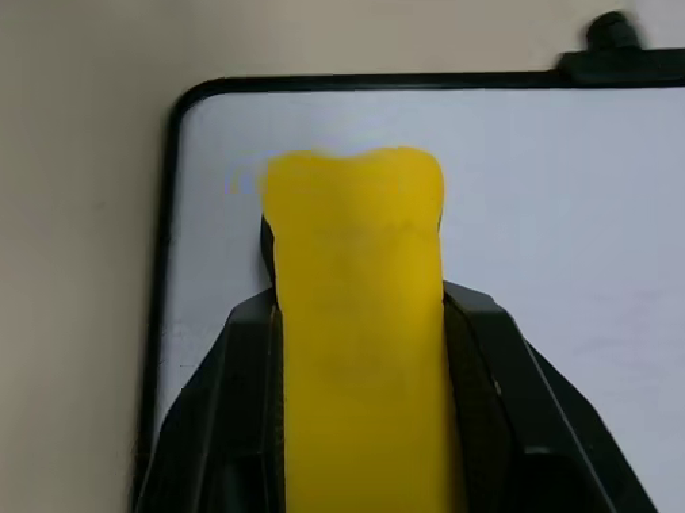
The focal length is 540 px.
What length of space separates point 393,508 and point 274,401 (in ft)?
0.083

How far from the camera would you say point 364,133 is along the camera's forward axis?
12.0cm

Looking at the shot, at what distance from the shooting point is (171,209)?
0.113 metres

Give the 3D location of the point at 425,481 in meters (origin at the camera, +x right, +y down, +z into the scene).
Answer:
(0.012, 0.032, 0.077)

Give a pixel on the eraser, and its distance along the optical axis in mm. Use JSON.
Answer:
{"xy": [359, 341], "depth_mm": 84}

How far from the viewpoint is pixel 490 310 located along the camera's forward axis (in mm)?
84

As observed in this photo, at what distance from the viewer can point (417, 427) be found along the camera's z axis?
8.0 centimetres

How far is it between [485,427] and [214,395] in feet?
0.116

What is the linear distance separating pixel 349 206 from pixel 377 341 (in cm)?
2.4

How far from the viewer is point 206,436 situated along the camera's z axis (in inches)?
2.43

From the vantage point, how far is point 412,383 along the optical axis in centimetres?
8.2

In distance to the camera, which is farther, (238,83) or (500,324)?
(238,83)

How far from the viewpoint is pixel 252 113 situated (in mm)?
119

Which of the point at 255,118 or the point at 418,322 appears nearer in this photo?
the point at 418,322

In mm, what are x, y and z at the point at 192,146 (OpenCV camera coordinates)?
(-33, -24, 116)

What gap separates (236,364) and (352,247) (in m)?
0.029

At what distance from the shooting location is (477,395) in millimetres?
74
